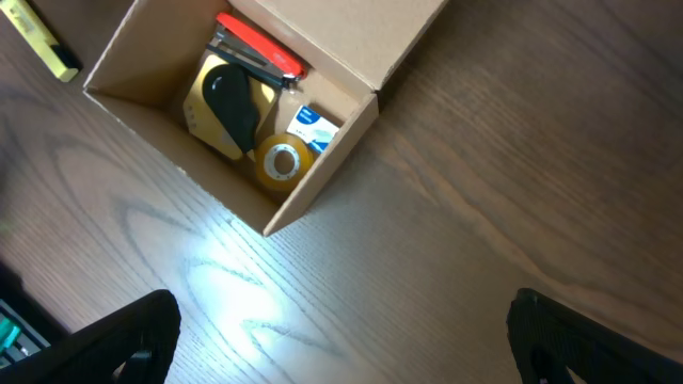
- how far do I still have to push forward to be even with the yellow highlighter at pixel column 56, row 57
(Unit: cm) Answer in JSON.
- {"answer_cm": 32}
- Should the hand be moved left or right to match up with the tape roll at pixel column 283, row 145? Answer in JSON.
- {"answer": "left"}
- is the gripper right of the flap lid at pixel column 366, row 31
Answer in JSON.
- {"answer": false}
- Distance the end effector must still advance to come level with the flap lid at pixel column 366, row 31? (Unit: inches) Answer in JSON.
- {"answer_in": 7}
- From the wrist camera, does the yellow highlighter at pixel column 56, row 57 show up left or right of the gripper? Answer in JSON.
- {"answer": "left"}
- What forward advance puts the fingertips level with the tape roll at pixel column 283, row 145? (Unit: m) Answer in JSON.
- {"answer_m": 0.25}
